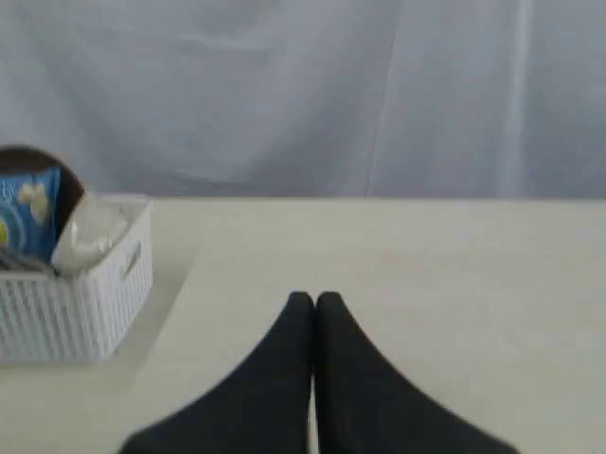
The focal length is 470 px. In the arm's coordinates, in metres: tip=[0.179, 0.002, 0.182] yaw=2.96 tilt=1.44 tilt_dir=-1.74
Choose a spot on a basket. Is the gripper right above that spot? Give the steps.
Basket: at (71, 298)
Where the gripper would land: below the image
Gap right in the image ≈ -0.184 m
Gap up in the image ≈ 0.202 m
Image right, in the arm's axes = (cos(yaw), sin(yaw)) = (cos(2.96), sin(2.96)) = (-0.984, 0.181)
Image up, in the arm's axes = (-sin(yaw), cos(yaw)) = (-0.181, -0.984)
Move = gap right × image right + gap up × image up = -0.184 × (-0.984, 0.181) + 0.202 × (-0.181, -0.984) = (0.144, -0.232) m
Target = tip + move = (0.179, 0.002) + (0.144, -0.232) = (0.323, -0.230) m
Length of the move = √(0.144² + (-0.232)²) = 0.273 m
Lined up (within 0.02 m)? 0.273 ≥ 0.02, so no
